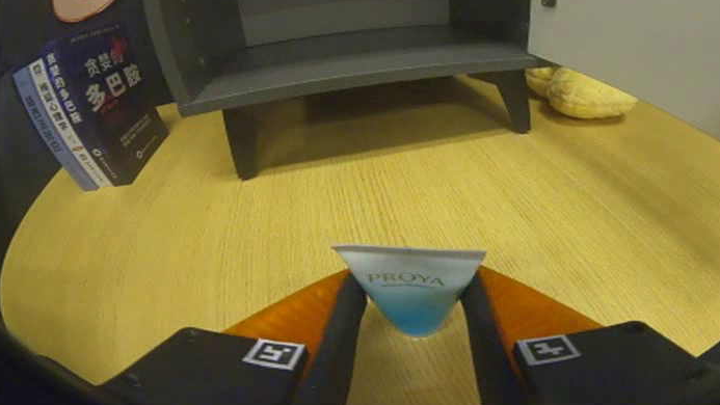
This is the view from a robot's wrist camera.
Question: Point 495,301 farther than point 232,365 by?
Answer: Point 495,301 sits deeper in the scene than point 232,365, by 3.8 centimeters.

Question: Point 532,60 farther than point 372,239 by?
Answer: Point 532,60 sits deeper in the scene than point 372,239, by 6.1 centimeters.

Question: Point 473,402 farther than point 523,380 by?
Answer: Point 473,402 sits deeper in the scene than point 523,380, by 8.6 centimeters.

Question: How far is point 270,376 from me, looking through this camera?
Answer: Point 270,376 is at a depth of 7.3 centimeters.

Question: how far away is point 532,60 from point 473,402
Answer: The Euclidean distance from point 473,402 to point 532,60 measures 39.3 centimeters.

